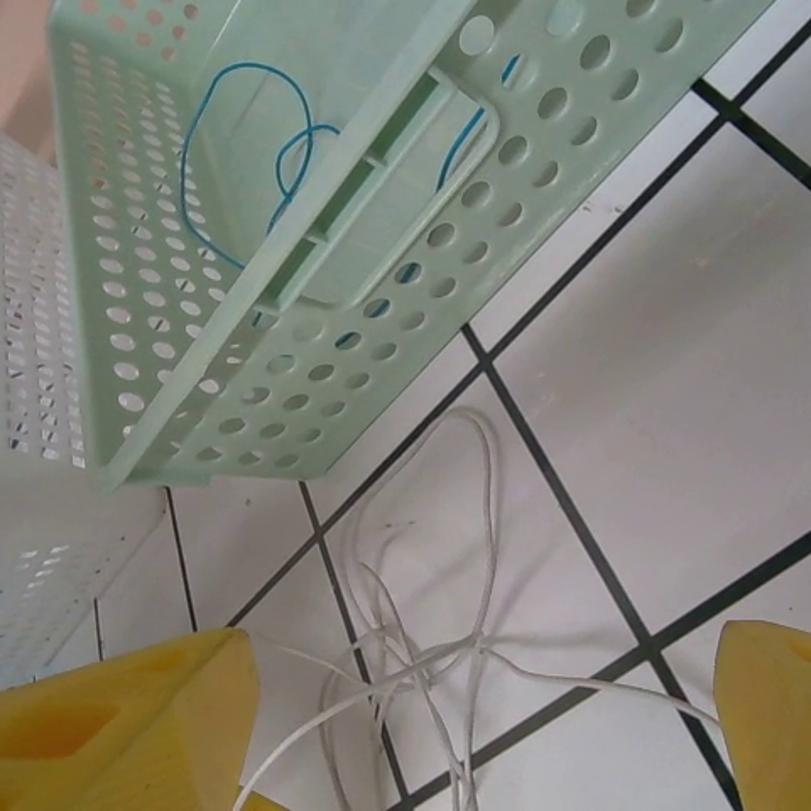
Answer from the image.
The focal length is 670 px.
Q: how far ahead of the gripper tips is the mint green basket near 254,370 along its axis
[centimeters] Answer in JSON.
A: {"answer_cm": 11.2}
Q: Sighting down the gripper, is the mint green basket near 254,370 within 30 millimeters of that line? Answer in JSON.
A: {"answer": false}
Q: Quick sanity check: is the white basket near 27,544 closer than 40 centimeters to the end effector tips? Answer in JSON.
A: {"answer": true}
